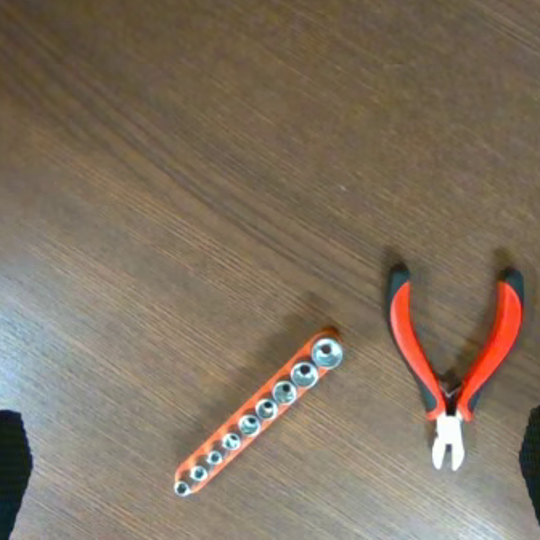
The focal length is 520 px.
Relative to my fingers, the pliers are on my right.
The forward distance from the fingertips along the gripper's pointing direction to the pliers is 14.2 centimeters.
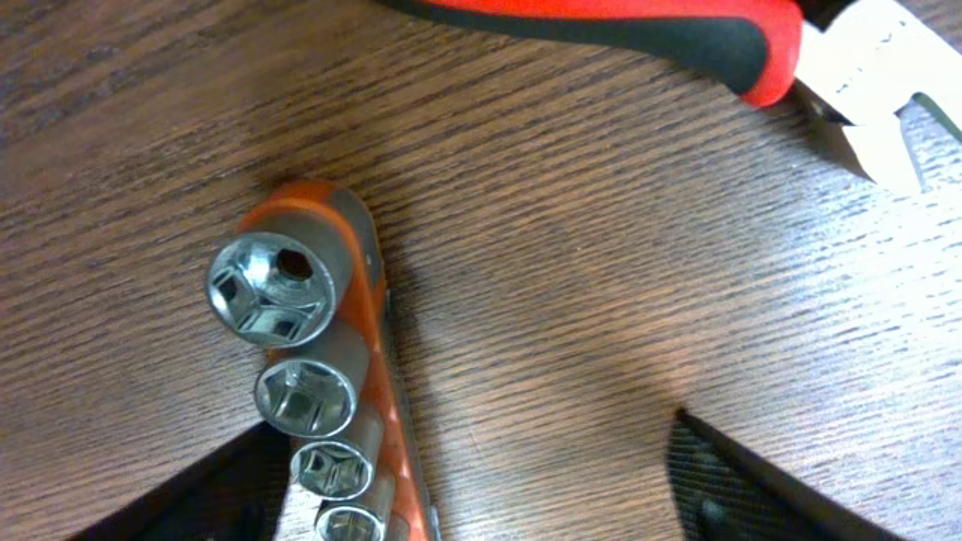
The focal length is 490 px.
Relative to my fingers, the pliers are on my right.
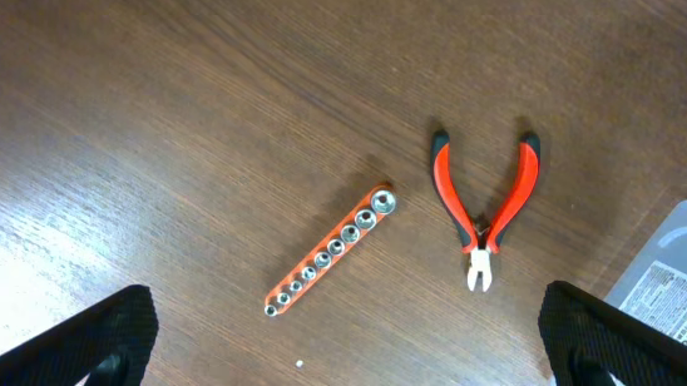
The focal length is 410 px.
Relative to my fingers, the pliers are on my right.
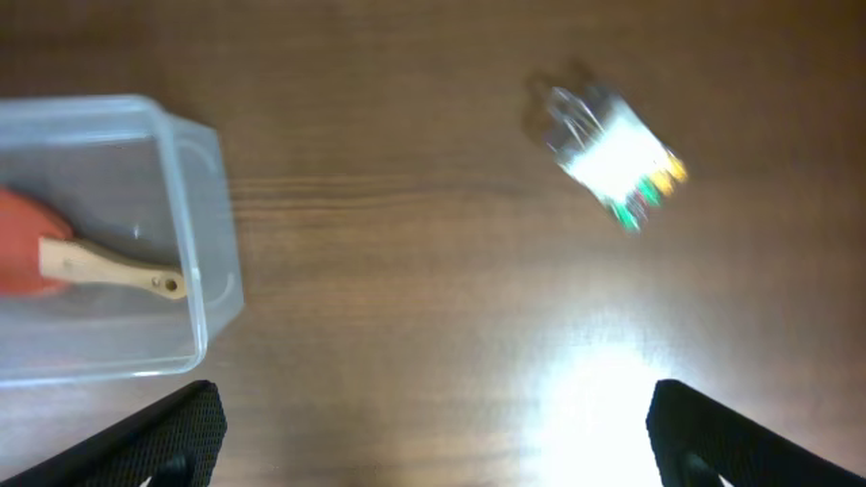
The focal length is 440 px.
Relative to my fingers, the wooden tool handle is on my left.
